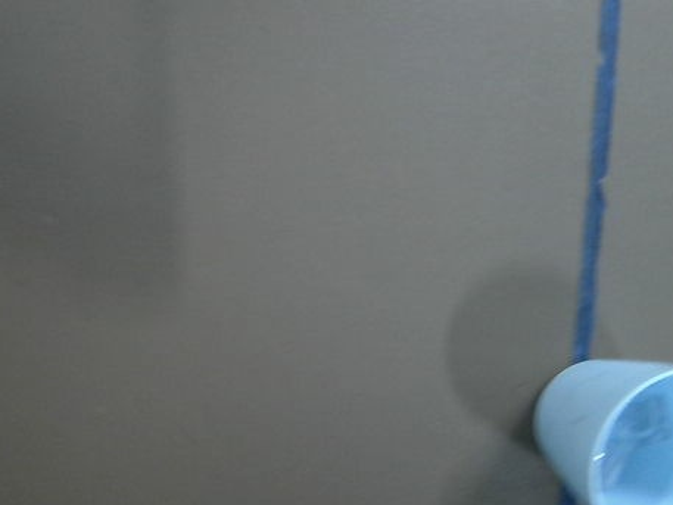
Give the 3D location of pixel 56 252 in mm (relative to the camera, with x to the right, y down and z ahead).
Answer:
(-129, 0, 313)

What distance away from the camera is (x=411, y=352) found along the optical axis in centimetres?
32.8

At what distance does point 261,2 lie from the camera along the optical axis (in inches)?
12.67

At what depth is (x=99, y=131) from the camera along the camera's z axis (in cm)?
31.5

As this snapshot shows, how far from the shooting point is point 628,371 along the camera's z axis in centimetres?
27.8

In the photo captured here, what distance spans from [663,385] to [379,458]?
13.2 cm

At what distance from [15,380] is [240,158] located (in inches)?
5.77

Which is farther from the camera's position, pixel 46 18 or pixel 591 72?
pixel 591 72

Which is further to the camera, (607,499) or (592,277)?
(592,277)

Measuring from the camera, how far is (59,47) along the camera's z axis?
0.313 meters

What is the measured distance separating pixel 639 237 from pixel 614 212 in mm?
18

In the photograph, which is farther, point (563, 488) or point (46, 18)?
point (563, 488)

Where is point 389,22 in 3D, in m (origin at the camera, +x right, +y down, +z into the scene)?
(0.025, -0.108, 0.327)

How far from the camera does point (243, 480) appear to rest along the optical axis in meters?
0.320

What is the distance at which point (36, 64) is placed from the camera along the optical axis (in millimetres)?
312

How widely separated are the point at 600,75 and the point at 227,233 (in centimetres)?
19.4

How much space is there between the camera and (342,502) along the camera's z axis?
1.064 feet

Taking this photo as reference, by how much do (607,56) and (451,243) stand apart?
118 millimetres

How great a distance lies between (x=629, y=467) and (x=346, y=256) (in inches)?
6.48

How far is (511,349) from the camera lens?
0.332 m

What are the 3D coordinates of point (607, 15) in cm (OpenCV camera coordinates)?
(13.0, -11.4, 33.6)
